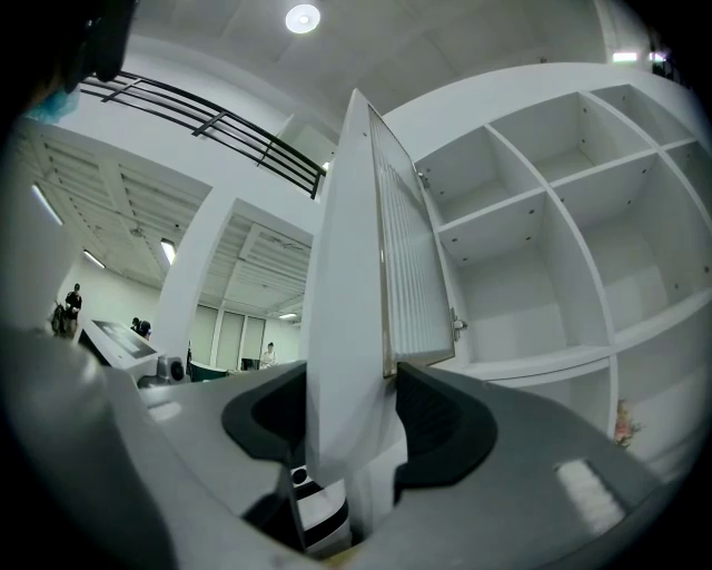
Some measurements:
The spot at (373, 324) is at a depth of 11.0 cm.
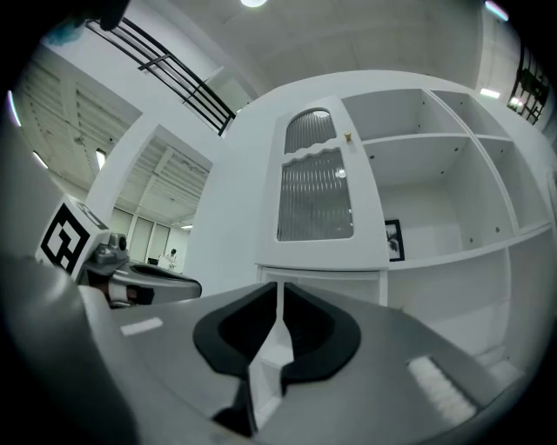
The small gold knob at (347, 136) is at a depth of 28.8 cm.
